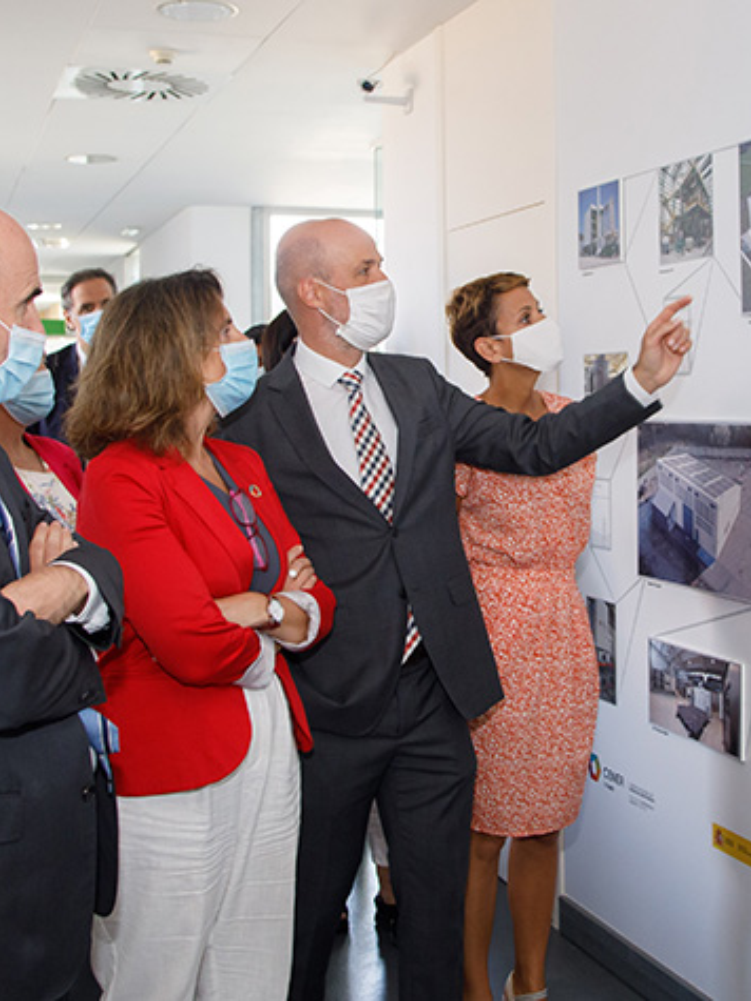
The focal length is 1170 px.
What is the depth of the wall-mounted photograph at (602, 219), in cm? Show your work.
Endpoints: (598, 185), (599, 266)
True size: about 22.9 cm
Size in pixels = sqrt((599 - 598)^2 + (266 - 185)^2) = 81 px
Distance = focal length * true size / size in pixels = 1170 * 22.9 / 81 = 330.8 cm
